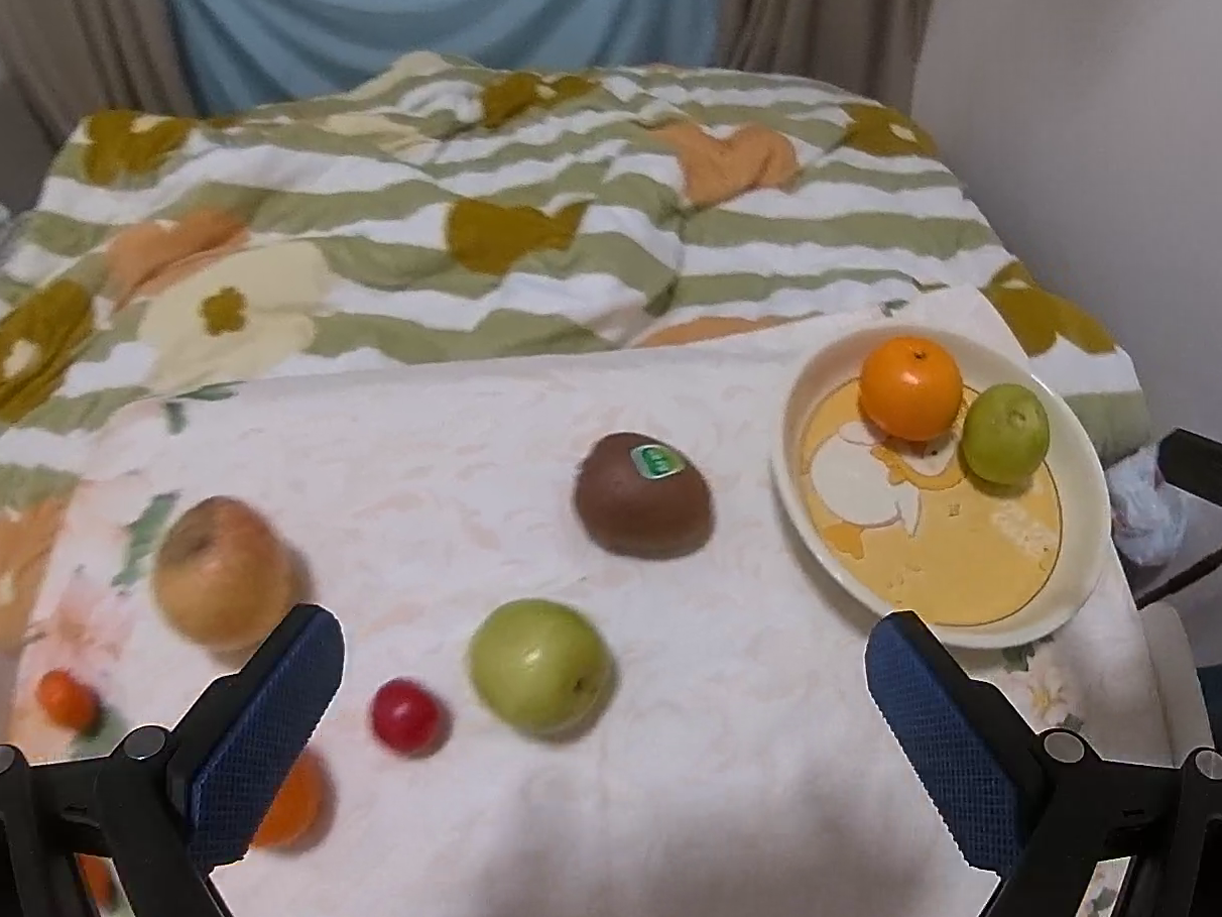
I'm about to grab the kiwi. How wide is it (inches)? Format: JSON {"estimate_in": 2.5}
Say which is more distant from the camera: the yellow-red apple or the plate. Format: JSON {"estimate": "plate"}
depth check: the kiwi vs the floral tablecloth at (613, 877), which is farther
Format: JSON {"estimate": "kiwi"}
